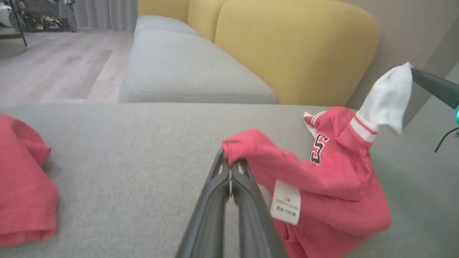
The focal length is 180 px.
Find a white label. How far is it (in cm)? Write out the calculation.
Pixel: (285, 201)
Endpoints: (283, 221), (290, 185)
Span in the image = √((290 - 283)² + (221 - 185)²) = 37 px
True span ≈ 2.5 cm
Depth = focal length × true span / span in the image = 180 × 2.5 / 37 = 12.2 cm
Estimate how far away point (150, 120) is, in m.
0.310
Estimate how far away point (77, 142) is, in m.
0.238
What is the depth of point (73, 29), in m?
2.262
